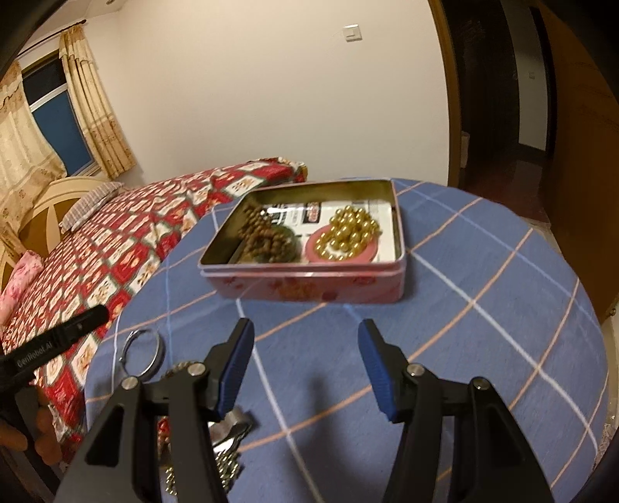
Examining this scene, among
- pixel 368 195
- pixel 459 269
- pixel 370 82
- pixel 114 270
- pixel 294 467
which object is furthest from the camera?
pixel 370 82

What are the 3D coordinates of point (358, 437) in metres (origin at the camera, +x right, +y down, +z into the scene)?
(0.036, 0.113, 0.122)

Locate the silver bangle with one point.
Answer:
(157, 358)

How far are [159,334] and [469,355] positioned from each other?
0.30 m

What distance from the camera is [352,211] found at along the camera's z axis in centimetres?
25.1

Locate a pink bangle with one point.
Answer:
(311, 247)

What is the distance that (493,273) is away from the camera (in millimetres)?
174

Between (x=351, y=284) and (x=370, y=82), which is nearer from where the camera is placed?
(x=351, y=284)

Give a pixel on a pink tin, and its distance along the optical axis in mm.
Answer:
[302,288], 206 mm

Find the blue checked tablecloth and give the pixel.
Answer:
(484, 290)

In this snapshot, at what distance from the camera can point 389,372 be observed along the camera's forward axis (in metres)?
0.07

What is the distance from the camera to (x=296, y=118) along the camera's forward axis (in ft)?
4.10

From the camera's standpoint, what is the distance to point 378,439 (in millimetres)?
117

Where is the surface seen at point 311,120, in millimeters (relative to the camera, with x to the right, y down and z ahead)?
(54, -852, 1223)

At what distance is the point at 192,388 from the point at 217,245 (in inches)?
8.29

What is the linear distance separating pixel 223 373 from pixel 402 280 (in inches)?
6.06

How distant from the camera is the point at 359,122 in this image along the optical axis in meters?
1.12

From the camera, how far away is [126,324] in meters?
0.24

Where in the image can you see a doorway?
(503,97)

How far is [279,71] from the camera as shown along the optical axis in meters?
1.05

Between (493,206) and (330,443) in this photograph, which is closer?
(330,443)

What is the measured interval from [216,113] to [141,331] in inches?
68.03
